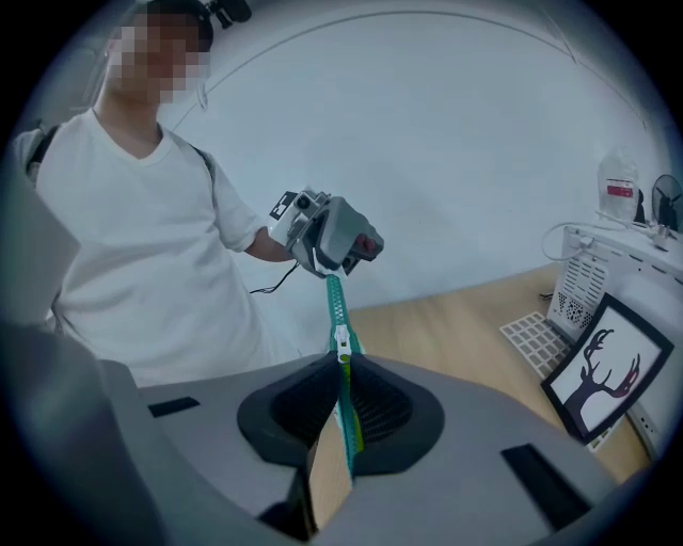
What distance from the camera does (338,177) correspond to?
579 millimetres

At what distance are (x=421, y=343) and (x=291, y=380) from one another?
425 mm

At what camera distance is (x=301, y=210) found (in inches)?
8.38

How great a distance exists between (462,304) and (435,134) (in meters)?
0.651

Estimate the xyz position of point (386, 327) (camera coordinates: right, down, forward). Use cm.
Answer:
(13.8, 17.7, 50.0)

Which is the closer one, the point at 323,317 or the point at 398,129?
the point at 398,129

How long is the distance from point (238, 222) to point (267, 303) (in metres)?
0.611

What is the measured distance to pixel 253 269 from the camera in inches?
31.17

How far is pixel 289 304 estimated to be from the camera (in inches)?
32.72

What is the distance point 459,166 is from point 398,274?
51.8 cm

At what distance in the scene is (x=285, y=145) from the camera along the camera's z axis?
21.86 inches

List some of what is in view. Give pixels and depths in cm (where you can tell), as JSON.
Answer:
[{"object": "teal zipper tape", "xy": [335, 304], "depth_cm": 11.9}, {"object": "white slider", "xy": [343, 343]}]

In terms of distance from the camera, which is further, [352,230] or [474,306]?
[474,306]

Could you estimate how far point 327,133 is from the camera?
20.60 inches

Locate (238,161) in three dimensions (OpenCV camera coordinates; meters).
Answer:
(-0.503, -0.533, 0.594)

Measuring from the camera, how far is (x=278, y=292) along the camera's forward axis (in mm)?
819

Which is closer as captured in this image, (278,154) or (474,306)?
(474,306)

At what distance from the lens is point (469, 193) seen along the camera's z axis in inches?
20.48
